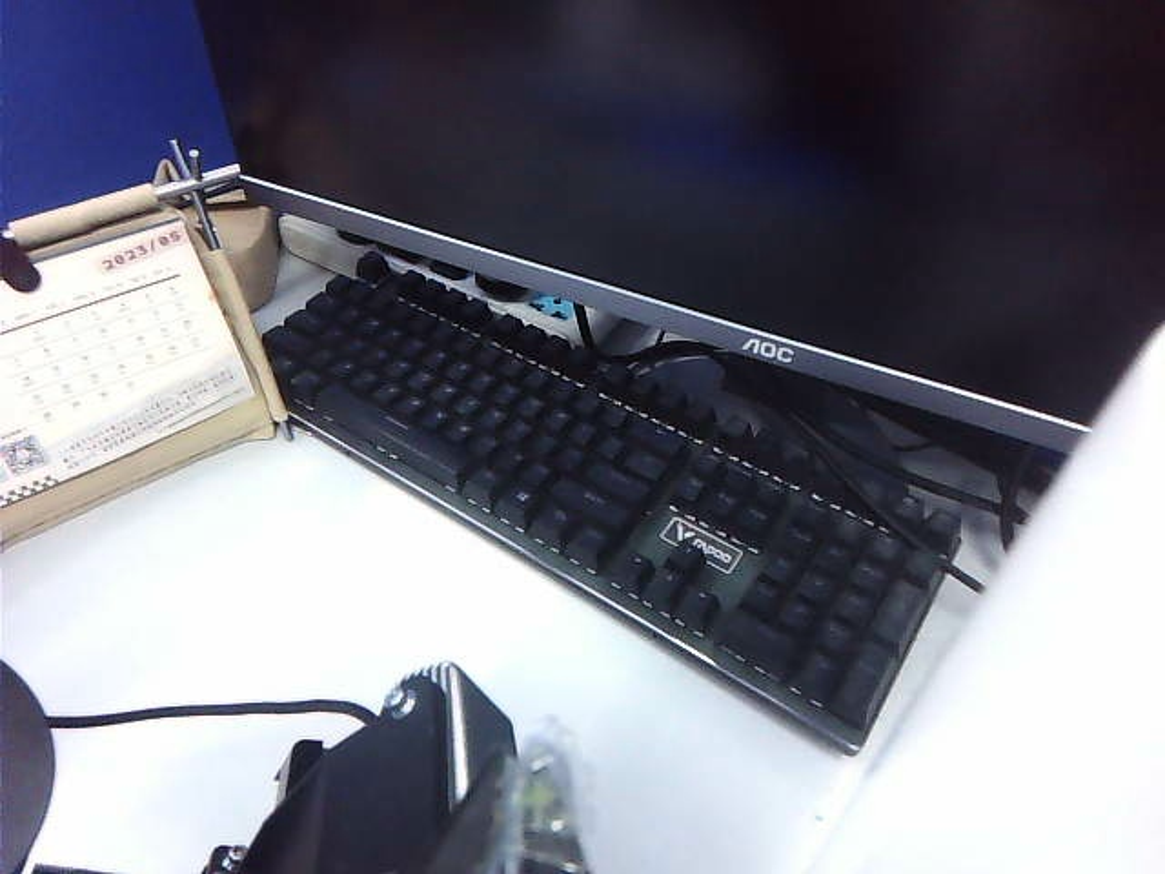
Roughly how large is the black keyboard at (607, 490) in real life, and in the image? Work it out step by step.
True span ≈ 42.7 cm
Endpoints: (274, 328), (912, 639)
Span in the image = √((912 - 274)² + (639 - 328)²) = 710 px
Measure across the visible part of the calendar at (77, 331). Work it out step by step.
True span ≈ 11.3 cm
Endpoints: (46, 258), (130, 452)
Span in the image = √((130 - 46)² + (452 - 258)²) = 211 px
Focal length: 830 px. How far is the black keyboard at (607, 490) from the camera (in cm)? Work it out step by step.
Depth = focal length × true span / span in the image = 830 × 42.7 / 710 = 49.9 cm
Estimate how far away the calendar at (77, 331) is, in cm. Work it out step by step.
Depth = focal length × true span / span in the image = 830 × 11.3 / 211 = 44.5 cm
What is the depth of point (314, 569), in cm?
46.6
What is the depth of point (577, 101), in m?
0.363
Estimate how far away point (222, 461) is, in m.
0.518
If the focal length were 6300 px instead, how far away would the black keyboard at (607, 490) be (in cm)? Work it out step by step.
Depth = focal length × true span / span in the image = 6300 × 42.7 / 710 = 378.9 cm
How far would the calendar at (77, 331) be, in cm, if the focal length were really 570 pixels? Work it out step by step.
Depth = focal length × true span / span in the image = 570 × 11.3 / 211 = 30.5 cm
